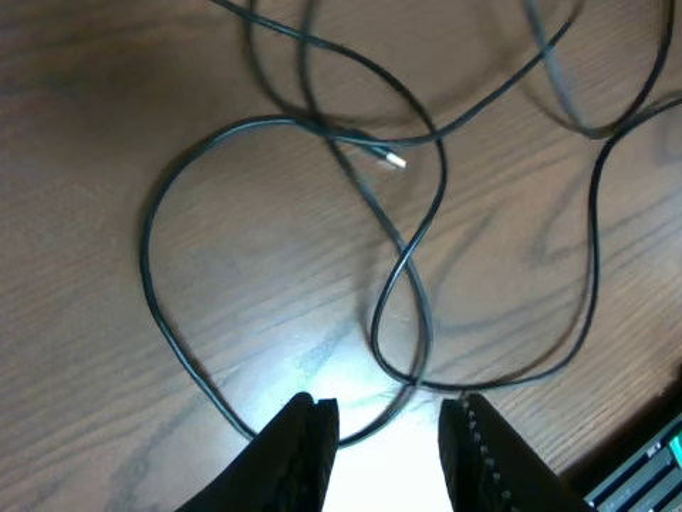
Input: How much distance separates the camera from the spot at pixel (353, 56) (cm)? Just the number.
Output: 29.4
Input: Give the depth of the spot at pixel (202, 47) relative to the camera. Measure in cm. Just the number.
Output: 27.7
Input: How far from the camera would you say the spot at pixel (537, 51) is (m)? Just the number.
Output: 0.321
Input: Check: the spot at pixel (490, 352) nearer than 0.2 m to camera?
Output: no
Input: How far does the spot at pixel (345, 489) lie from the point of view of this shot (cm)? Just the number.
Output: 29.4
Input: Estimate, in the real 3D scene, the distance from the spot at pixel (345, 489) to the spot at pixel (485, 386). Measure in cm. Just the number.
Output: 11.5
